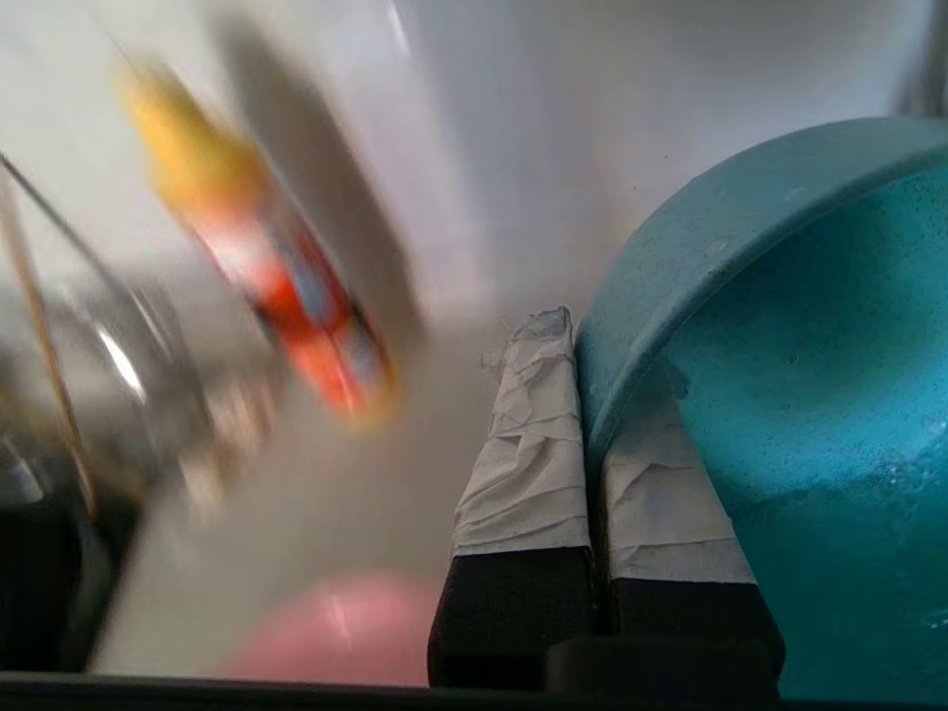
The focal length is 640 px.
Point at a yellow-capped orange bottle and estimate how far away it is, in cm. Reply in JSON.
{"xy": [262, 256], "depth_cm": 37.1}
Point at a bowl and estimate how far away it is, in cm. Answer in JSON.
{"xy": [866, 396], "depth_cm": 17.7}
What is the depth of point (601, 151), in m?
0.442
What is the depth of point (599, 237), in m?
0.488
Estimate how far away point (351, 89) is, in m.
0.411
